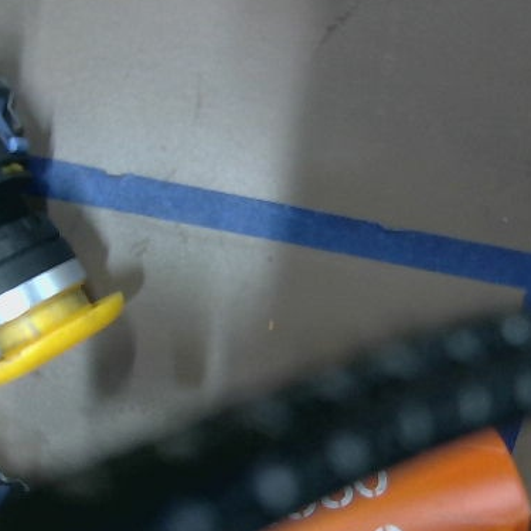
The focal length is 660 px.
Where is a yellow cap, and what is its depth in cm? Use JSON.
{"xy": [64, 320], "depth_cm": 14.8}
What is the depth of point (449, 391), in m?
0.18
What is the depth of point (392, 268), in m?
0.18
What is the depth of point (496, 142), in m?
0.17
